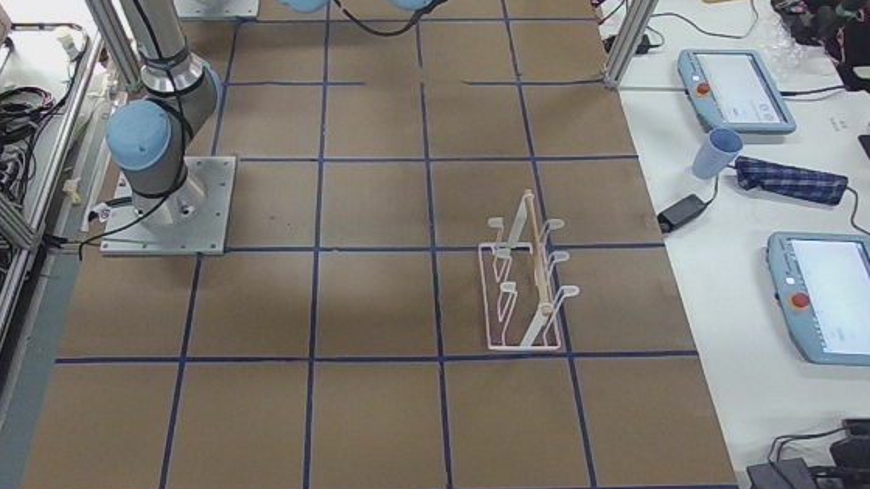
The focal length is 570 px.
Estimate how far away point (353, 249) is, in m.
1.18
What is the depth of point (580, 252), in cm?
117.2
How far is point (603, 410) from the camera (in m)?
1.01
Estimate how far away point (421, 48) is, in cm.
149.2
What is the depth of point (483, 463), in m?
0.97
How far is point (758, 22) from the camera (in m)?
1.63
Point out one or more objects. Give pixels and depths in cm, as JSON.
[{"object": "blue cup on desk", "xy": [723, 145], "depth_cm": 130.9}, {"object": "white wire cup rack", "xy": [521, 301], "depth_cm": 111.5}, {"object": "blue plaid folded umbrella", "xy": [752, 173], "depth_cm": 132.9}, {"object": "black power adapter", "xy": [673, 216], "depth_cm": 128.2}]
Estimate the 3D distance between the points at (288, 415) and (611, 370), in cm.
59.0
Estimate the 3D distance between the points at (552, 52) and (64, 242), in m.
1.83
